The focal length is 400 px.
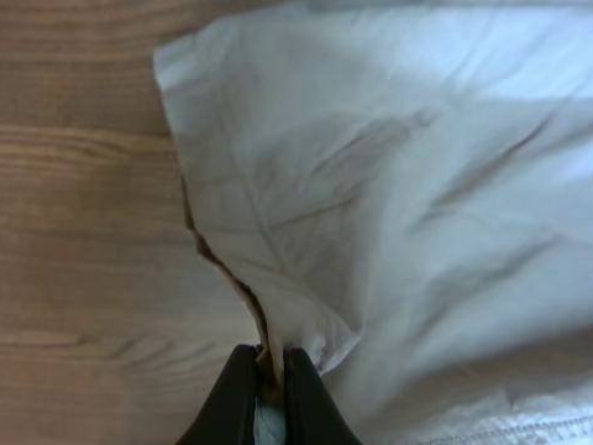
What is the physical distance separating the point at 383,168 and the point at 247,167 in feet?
0.282

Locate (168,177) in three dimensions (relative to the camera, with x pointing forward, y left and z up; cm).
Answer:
(26.0, 8.4, 3.0)

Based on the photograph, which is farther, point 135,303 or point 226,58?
point 135,303

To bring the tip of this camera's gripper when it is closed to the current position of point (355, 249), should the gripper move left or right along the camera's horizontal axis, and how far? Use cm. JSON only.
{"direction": "right", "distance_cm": 4.5}

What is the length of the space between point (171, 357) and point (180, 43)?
23.1cm

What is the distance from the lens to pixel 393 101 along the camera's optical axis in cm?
24.6

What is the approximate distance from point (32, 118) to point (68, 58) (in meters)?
0.046

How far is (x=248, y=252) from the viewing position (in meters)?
0.265

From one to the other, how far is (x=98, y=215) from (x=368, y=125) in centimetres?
19.0

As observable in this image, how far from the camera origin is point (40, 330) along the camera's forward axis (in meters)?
0.303

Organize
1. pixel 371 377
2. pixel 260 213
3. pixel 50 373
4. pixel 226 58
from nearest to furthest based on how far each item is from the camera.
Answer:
pixel 226 58
pixel 260 213
pixel 371 377
pixel 50 373

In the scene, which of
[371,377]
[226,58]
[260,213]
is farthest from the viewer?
[371,377]

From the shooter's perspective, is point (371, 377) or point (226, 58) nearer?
point (226, 58)

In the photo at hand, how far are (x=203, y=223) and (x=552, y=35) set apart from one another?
23.2 cm

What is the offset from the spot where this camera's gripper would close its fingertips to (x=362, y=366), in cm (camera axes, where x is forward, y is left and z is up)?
(19.0, -5.3, -6.8)

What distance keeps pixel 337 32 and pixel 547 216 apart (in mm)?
183

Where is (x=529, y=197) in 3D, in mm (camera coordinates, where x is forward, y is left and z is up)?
(269, -151, 16)

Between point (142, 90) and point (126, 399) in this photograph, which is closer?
point (142, 90)

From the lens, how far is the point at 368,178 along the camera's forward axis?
25.9 centimetres

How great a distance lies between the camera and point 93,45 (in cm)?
23.0

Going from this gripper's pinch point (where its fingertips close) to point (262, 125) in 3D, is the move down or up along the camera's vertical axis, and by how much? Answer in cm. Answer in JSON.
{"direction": "up", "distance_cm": 9.3}

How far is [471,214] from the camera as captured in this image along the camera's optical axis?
271 mm

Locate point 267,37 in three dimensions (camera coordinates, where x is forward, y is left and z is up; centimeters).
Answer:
(23.1, 1.7, 10.7)

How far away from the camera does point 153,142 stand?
9.90 inches

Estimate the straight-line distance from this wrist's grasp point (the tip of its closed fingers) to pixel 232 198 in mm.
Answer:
175

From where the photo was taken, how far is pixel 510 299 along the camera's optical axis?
0.290 m

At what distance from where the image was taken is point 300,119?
246 millimetres
